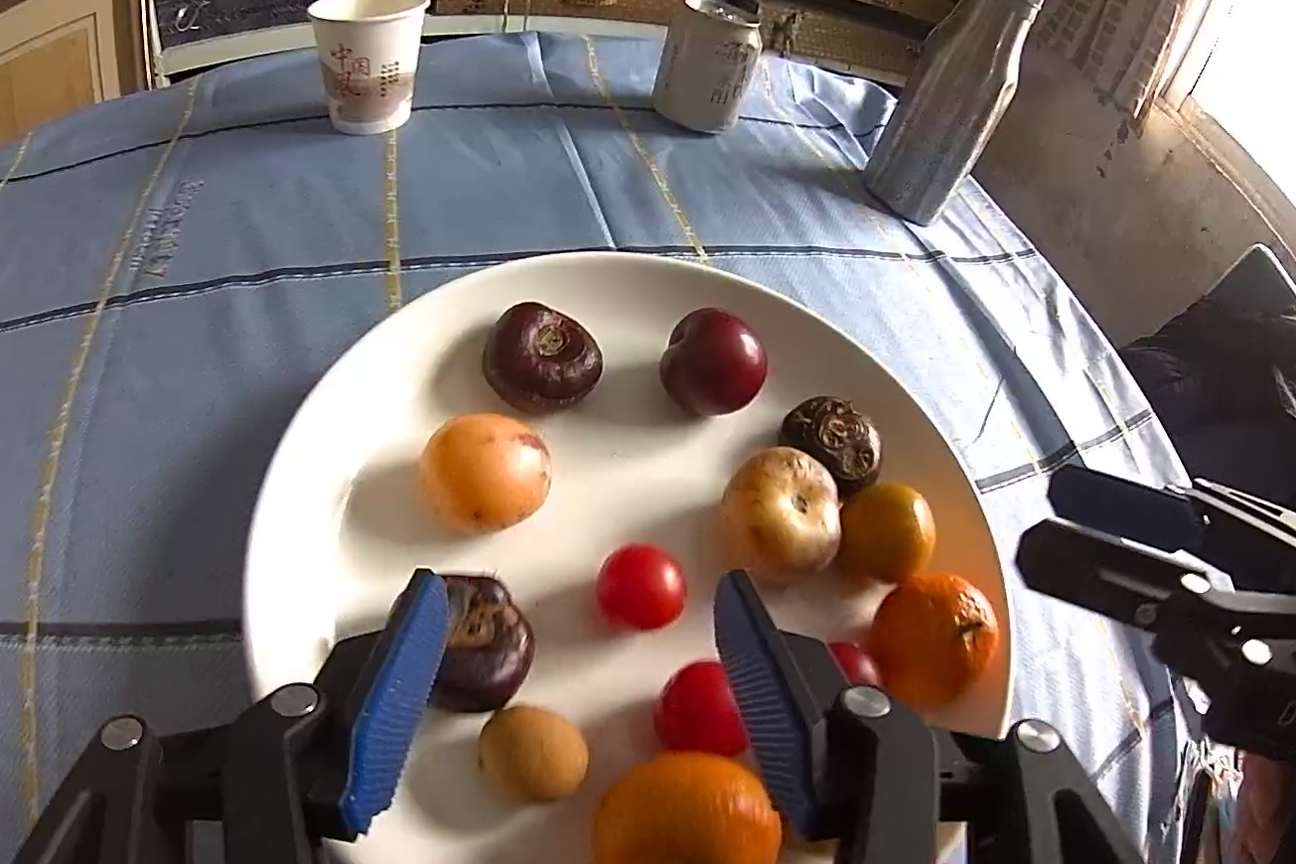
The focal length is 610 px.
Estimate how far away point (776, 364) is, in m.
0.246
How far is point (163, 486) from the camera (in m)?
0.189
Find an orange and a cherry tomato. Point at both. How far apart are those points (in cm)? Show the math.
Orange: pixel (684, 829), depth: about 11.5 cm
Cherry tomato: pixel (640, 587), depth: about 16.8 cm
Difference in the image plane: about 4.6 cm
Depth difference = 16.8 - 11.5 = 5.3 cm
Total distance = sqrt(difference in the image plane^2 + depth difference^2) = sqrt(4.6^2 + 5.3^2) = 7.0 cm
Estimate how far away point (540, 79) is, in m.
0.401
